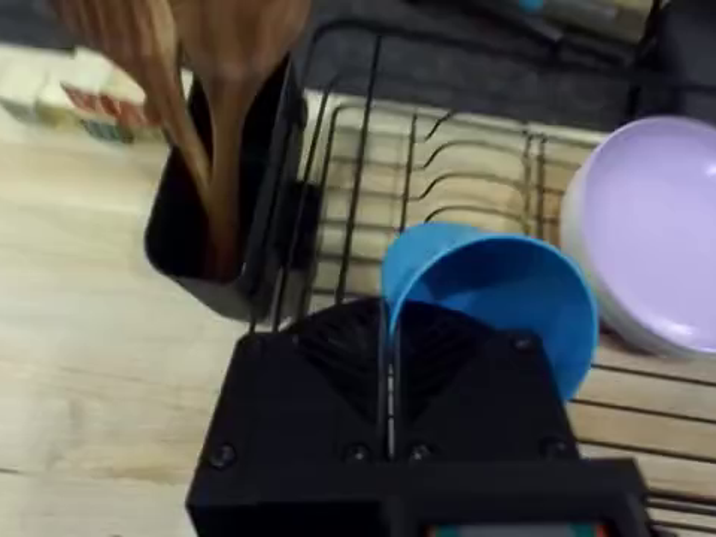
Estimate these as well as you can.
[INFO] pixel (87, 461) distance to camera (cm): 35.7
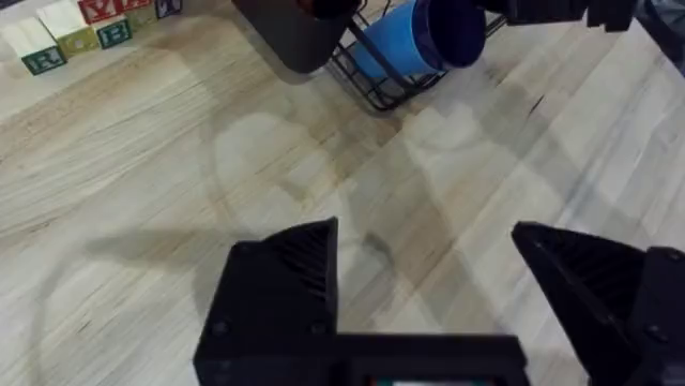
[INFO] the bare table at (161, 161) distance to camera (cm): 35.7
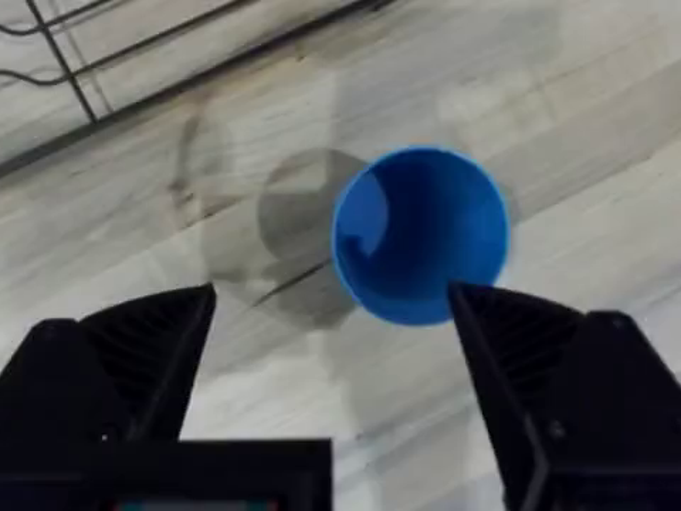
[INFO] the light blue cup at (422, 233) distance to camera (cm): 29.6
